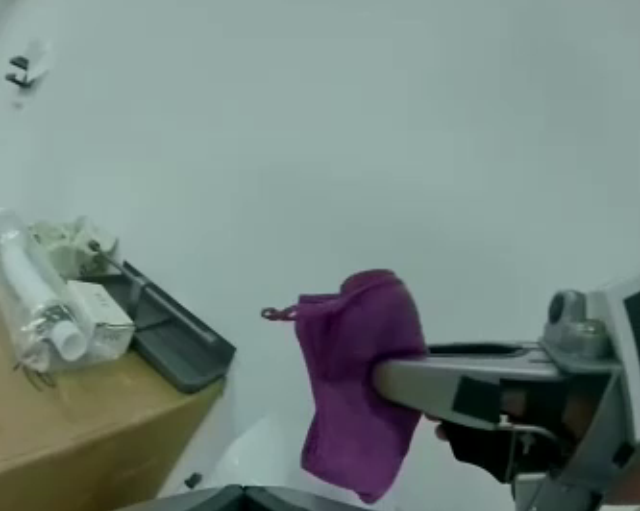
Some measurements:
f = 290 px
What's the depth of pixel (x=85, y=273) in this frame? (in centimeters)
42.1

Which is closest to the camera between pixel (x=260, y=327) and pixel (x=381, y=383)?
pixel (x=381, y=383)

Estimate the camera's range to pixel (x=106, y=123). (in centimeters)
58.4

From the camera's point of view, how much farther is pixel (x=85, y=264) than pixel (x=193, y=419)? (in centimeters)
7.4

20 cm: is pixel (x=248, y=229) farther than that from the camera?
Yes.

